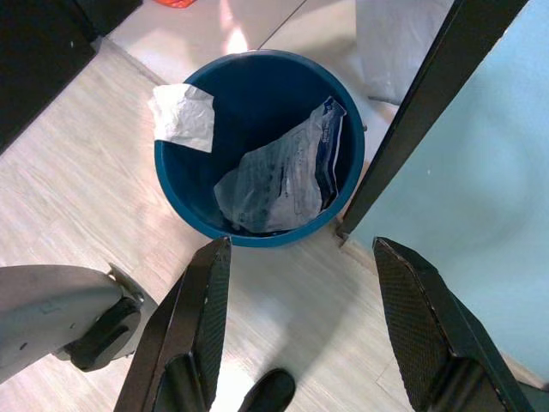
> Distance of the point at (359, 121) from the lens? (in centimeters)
48.3 cm
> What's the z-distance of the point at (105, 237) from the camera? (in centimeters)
76.4 cm
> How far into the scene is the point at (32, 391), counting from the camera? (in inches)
26.6 in
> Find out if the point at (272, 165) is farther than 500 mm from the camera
Yes
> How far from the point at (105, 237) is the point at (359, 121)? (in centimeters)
59.5 cm
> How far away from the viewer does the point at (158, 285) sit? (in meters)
0.720 m
